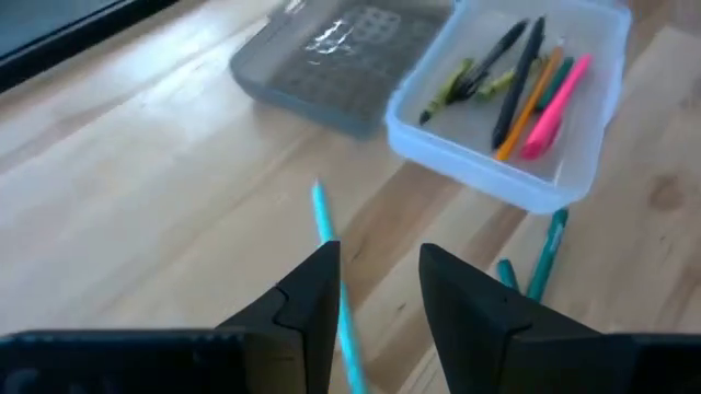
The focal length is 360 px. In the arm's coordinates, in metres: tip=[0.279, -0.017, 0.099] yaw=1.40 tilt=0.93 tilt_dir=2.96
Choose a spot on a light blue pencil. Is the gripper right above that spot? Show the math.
Light blue pencil: pixel (324, 221)
Spot straight below the gripper: (368, 338)
Gap right in the picture ≈ -0.028 m
Gap up in the picture ≈ 0.073 m
Picture right, in the arm's axes = (cos(yaw), sin(yaw)) = (cos(1.40), sin(1.40)) = (0.170, 0.985)
Picture up, in the arm's axes = (-sin(yaw), cos(yaw)) = (-0.985, 0.170)
Move = gap right × picture right + gap up × picture up = -0.028 × (0.170, 0.985) + 0.073 × (-0.985, 0.170) = (-0.077, -0.015) m
Target = tip + move = (0.279, -0.017) + (-0.077, -0.015) = (0.202, -0.032) m
Distance to move = √((-0.077)² + (-0.015)²) = 0.078 m
Lined up (within 0.02 m)? 0.078 ≥ 0.02, so no
